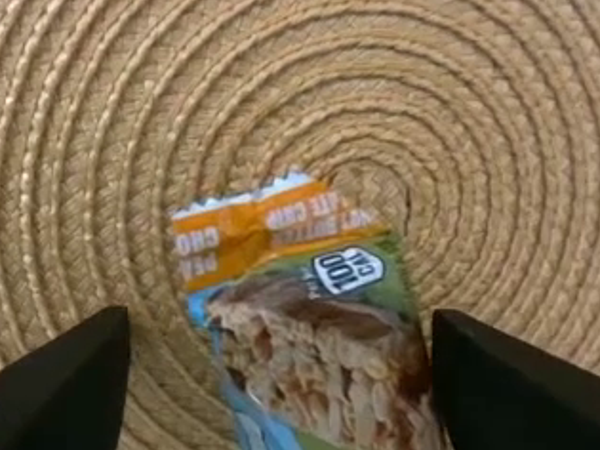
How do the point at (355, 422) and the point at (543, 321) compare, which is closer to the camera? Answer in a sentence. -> Looking at the point at (355, 422) and the point at (543, 321), what sits nearer the lens is the point at (355, 422).
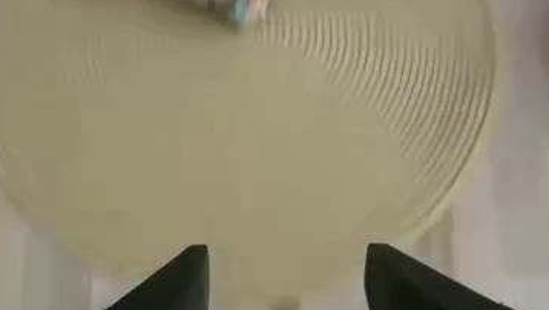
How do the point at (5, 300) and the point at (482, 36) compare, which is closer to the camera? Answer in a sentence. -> Looking at the point at (5, 300) and the point at (482, 36), what sits nearer the lens is the point at (5, 300).
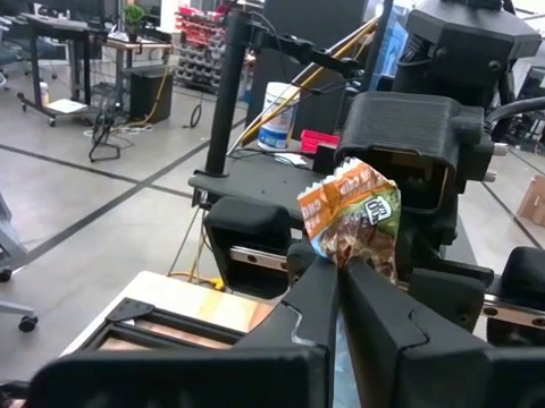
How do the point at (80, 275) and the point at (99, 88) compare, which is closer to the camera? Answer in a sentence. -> Looking at the point at (80, 275) and the point at (99, 88), what sits nearer the lens is the point at (80, 275).
